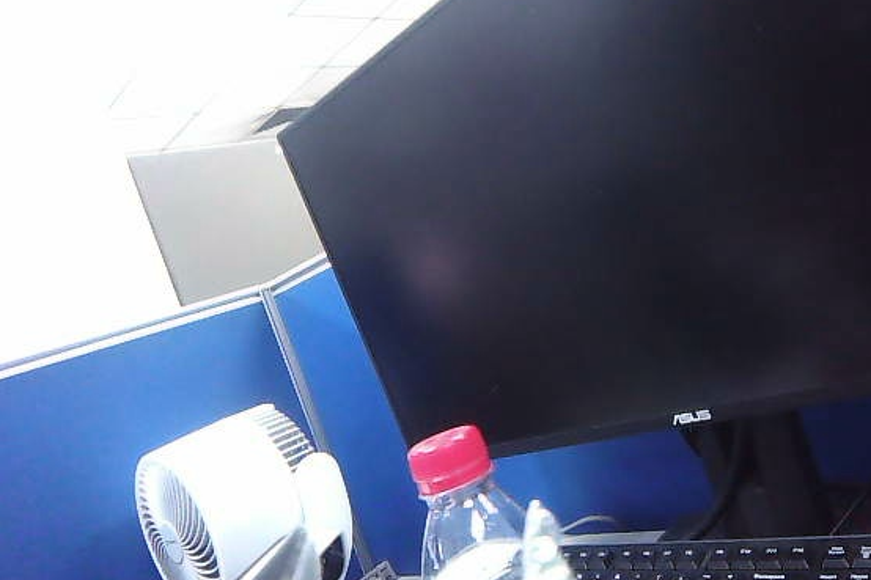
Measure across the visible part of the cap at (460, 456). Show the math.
True size ≈ 3.0 cm
Edge pixels: (413, 474), (488, 447)
Apparent size = sqrt((488 - 413)^2 + (474 - 447)^2) = 80 px
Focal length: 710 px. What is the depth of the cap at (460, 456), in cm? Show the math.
Distance = focal length * true size / apparent size = 710 * 3.0 / 80 = 26.6 cm
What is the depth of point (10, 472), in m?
0.753
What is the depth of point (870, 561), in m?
0.438
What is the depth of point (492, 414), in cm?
61.6
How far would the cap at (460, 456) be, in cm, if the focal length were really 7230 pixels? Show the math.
Distance = focal length * true size / apparent size = 7230 * 3.0 / 80 = 271.1 cm
